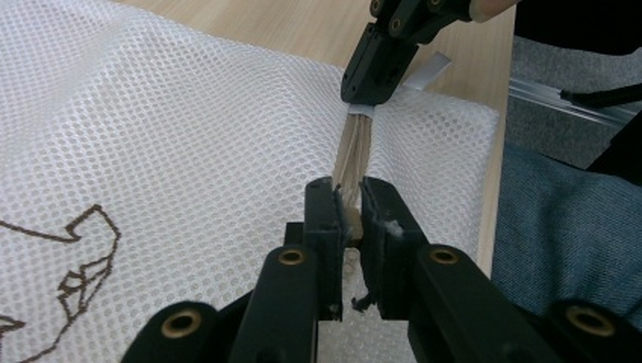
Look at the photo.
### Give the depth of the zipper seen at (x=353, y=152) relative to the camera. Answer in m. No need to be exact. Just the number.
0.16

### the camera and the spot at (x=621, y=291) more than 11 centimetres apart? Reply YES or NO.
YES

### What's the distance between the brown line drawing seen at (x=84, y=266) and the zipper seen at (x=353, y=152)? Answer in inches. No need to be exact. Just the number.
5

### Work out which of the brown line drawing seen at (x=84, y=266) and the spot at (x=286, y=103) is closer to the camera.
brown line drawing seen at (x=84, y=266)

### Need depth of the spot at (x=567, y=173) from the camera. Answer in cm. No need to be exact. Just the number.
23

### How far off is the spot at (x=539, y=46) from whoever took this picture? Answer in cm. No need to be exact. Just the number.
133

